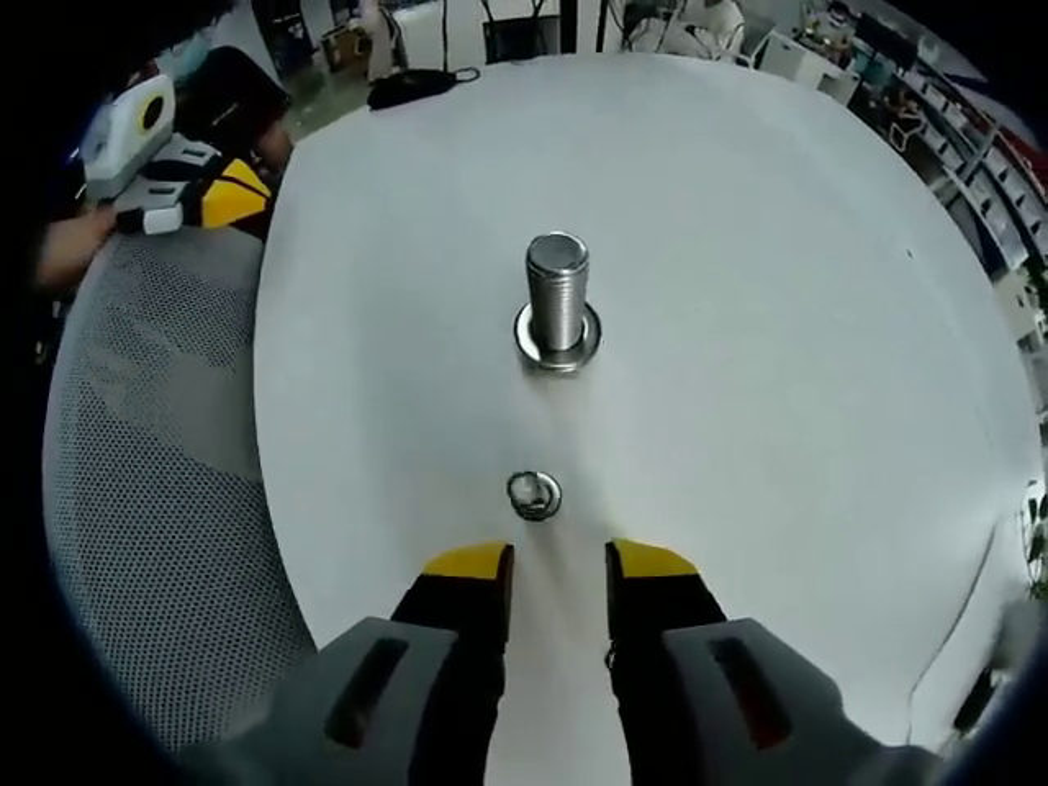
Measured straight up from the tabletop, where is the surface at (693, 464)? The surface at (693, 464) is 0.0 cm above the tabletop.
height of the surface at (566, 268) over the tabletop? The surface at (566, 268) is 6.6 cm above the tabletop.
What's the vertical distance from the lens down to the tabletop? The camera is 14.6 cm above the tabletop.
